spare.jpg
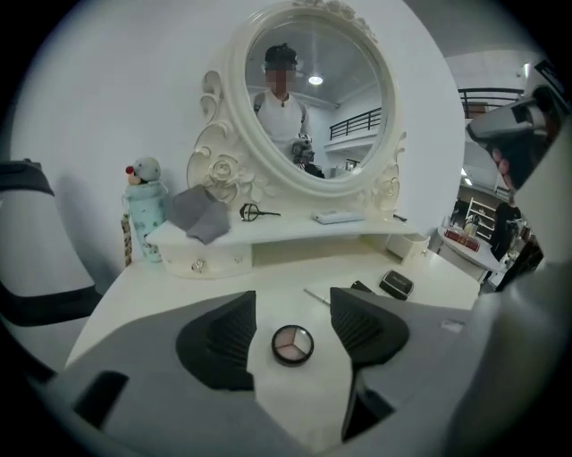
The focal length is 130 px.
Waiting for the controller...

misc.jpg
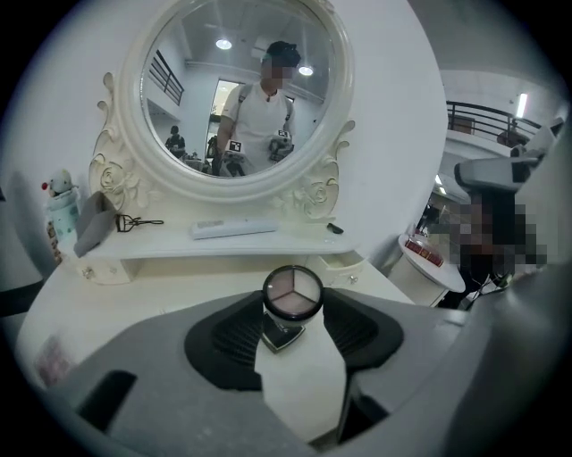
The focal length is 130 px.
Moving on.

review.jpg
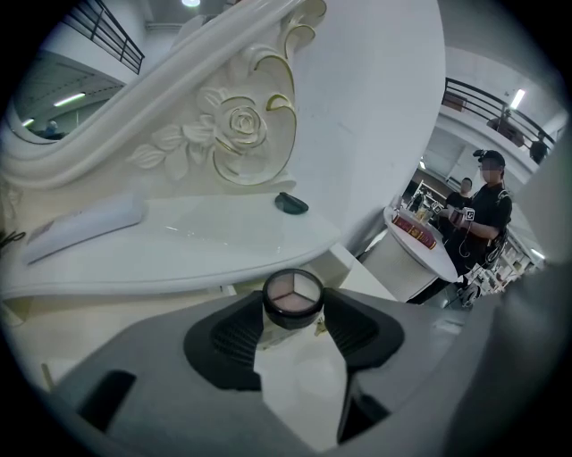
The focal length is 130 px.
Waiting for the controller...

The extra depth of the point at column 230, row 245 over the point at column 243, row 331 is 0.05 metres.
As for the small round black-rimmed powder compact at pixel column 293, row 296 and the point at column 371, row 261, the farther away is the point at column 371, row 261.
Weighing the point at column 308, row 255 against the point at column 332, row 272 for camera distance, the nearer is the point at column 308, row 255.
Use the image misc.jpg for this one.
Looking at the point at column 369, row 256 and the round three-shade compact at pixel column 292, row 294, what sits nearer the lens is the round three-shade compact at pixel column 292, row 294.
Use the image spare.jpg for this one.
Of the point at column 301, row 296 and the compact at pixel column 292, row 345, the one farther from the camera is the point at column 301, row 296.
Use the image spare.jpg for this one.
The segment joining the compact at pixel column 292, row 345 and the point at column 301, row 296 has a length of 0.09 metres.
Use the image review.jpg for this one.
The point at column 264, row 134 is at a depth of 0.15 metres.
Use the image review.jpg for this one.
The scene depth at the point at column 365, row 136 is 0.31 metres.
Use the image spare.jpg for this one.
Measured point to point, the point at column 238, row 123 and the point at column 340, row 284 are 0.39 metres apart.
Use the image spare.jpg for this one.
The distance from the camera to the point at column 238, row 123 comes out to 0.23 metres.
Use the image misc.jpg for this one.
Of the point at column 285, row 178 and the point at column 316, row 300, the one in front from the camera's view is the point at column 316, row 300.
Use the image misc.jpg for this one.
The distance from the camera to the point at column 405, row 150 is 0.49 metres.
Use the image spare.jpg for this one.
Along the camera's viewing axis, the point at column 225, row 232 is 0.21 metres out.
